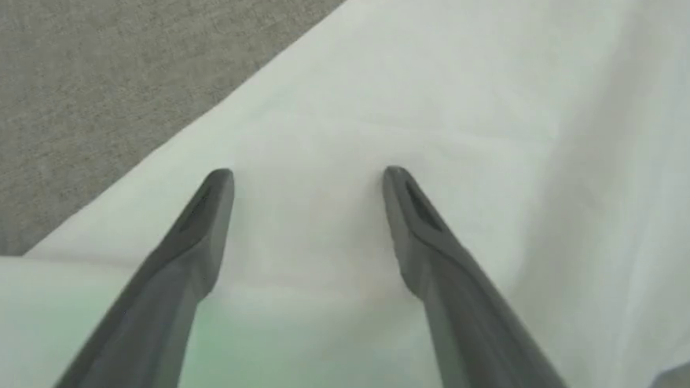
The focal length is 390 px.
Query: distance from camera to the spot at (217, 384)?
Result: Approx. 10.6 cm.
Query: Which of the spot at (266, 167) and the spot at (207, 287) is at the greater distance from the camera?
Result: The spot at (266, 167).
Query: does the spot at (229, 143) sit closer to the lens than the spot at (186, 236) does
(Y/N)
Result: N.
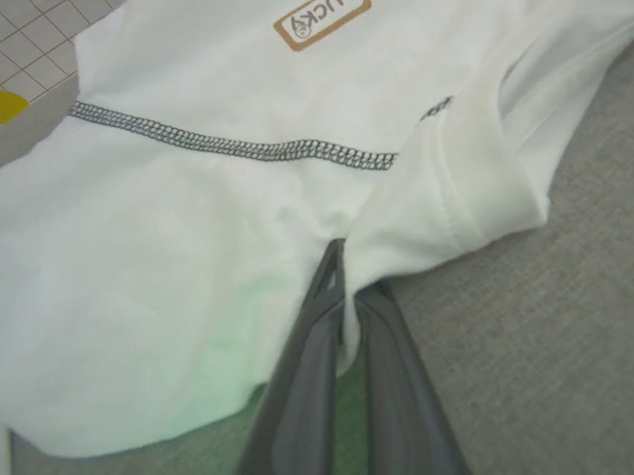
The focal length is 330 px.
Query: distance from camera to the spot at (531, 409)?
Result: Approx. 7.7 cm.
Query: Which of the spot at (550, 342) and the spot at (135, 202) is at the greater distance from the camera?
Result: The spot at (135, 202).
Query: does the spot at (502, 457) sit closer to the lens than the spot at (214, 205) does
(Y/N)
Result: Y.
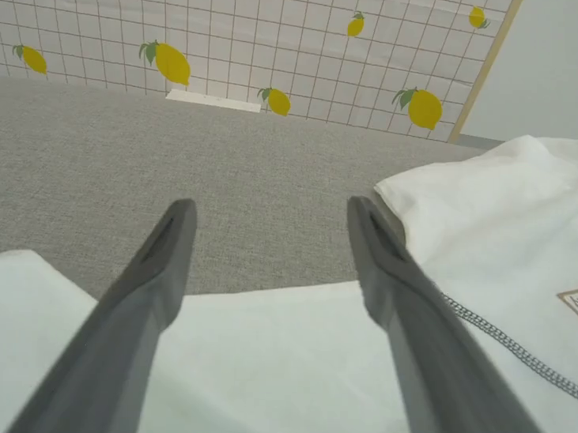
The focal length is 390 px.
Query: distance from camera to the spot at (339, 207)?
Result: Approx. 28.1 cm.
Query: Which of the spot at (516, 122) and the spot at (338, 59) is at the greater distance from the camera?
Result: The spot at (516, 122).
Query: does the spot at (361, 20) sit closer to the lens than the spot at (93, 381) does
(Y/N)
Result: N.
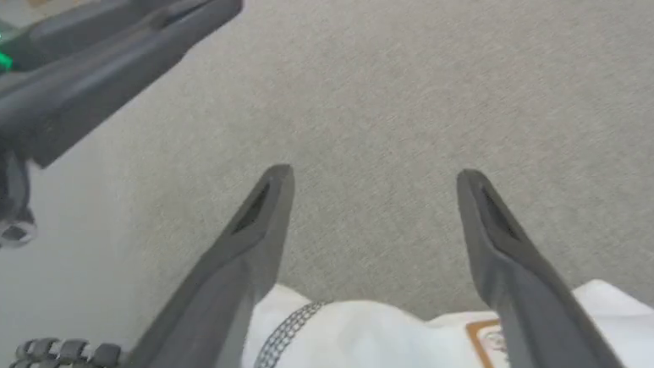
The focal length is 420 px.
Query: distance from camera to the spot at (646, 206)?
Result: Approx. 19.4 cm.
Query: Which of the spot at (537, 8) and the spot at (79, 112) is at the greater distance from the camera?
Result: The spot at (537, 8).
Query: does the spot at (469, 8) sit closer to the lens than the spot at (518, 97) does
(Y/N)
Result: N.
